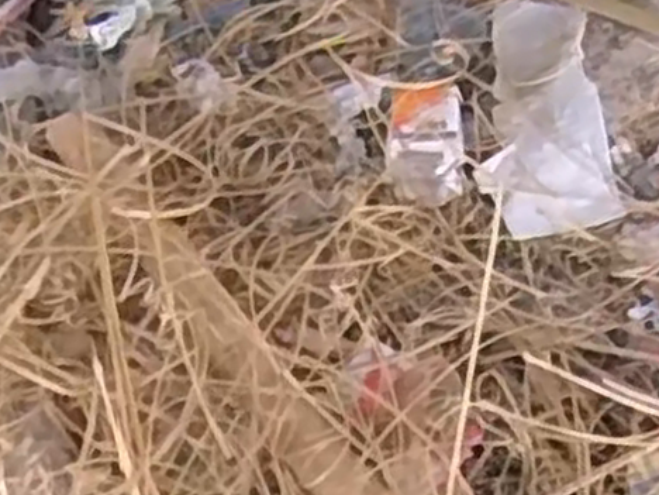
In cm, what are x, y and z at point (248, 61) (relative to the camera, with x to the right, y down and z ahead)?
(-7.3, -17.0, 100.6)

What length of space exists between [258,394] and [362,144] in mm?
295

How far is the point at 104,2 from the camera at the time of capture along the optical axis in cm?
104.7

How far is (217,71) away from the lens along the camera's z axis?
98.9cm

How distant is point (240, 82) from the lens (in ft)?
3.158

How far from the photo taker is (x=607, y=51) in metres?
0.998

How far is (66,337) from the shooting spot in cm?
74.0

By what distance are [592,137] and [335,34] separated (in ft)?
0.832

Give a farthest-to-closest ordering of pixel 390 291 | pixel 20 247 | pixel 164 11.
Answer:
pixel 164 11
pixel 390 291
pixel 20 247

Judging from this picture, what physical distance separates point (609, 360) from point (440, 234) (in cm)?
16.6

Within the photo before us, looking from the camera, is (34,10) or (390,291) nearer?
(390,291)

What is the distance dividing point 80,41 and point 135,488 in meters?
0.499

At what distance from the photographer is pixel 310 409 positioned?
2.386 ft

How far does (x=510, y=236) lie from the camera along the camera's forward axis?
2.905 ft

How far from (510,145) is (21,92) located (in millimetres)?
435

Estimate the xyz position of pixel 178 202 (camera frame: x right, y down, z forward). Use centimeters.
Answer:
(-11.7, -3.5, 85.8)

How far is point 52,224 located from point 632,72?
21.16 inches

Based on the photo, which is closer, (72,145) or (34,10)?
(72,145)

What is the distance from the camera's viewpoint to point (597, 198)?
897 millimetres

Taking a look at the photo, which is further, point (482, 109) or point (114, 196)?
point (482, 109)

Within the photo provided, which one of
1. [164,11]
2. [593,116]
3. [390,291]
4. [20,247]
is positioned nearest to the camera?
[20,247]

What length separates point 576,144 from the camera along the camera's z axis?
925mm

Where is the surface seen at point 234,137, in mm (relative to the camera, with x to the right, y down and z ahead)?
(-78, -92, 917)
